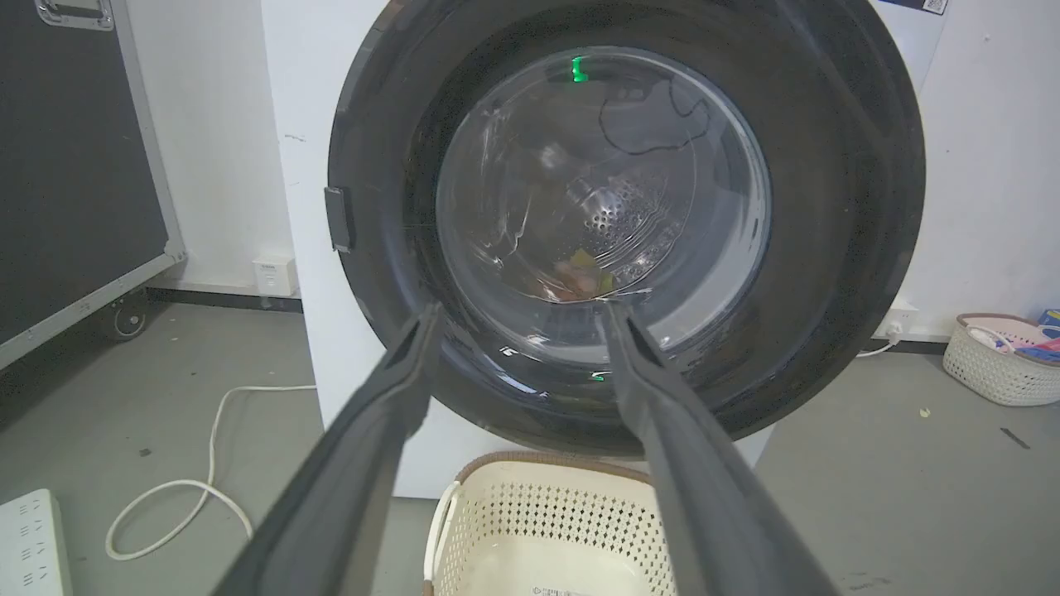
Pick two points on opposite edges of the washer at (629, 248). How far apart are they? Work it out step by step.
Real span: about 56.9 cm
Edge pixels: (296, 248), (912, 248)
Span in the image = 912 - 296 = 616 px
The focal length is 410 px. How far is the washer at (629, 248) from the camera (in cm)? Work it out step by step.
Depth = focal length * real span / span in the image = 410 * 56.9 / 616 = 37.9 cm
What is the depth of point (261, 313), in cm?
109.2
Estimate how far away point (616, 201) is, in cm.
43.2
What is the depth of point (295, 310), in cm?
109.6
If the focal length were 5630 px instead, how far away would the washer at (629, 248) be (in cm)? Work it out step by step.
Depth = focal length * real span / span in the image = 5630 * 56.9 / 616 = 520.0 cm
